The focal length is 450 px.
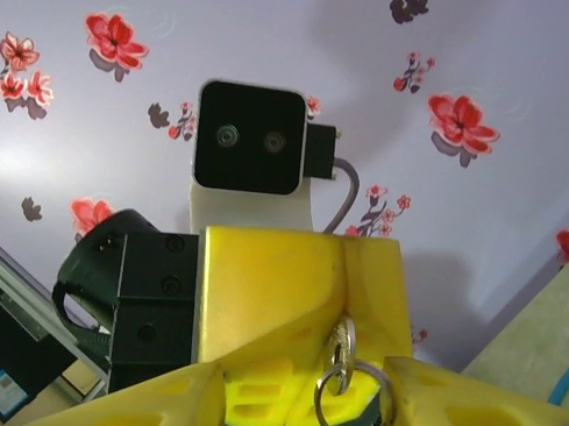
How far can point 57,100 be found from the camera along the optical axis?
73.3 cm

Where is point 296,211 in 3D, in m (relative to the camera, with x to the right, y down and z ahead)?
(0.005, -0.001, 0.178)

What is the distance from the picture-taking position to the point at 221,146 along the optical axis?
171mm

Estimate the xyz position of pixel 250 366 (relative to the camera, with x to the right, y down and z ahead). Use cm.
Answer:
(-0.7, 3.1, 9.2)

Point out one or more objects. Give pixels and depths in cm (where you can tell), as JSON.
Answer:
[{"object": "key", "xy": [345, 342], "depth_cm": 8.6}, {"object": "metal ring", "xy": [355, 403]}]

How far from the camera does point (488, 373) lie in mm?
569

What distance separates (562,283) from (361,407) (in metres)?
0.574

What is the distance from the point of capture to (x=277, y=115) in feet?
0.572

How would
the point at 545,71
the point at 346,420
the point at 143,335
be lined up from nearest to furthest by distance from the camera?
the point at 346,420 < the point at 143,335 < the point at 545,71

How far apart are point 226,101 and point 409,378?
12.4 cm

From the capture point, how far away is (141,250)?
15.4 cm

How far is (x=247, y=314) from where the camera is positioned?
0.296 ft

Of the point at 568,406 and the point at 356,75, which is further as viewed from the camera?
the point at 356,75

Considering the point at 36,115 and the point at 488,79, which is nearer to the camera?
the point at 488,79

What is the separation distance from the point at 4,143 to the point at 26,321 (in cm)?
35.8

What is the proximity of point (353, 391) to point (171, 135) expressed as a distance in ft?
2.182

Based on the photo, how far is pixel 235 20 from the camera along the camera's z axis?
0.693 metres

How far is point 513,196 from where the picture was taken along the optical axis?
26.31 inches
